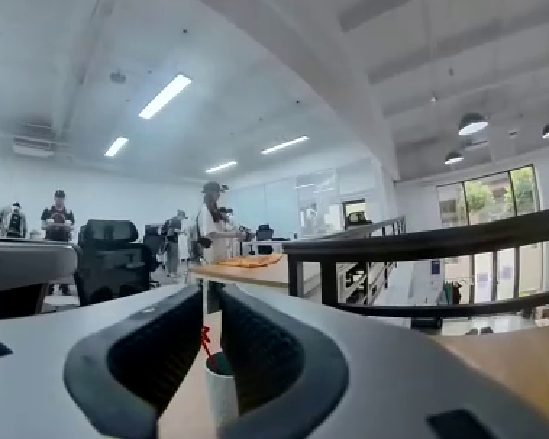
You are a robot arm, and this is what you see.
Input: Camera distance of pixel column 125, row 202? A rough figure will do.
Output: 513 centimetres
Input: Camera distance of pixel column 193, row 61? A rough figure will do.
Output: 286 centimetres
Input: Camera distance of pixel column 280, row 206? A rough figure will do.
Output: 627 centimetres
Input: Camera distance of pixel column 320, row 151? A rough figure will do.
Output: 612 centimetres
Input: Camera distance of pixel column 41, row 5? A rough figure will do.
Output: 78 centimetres
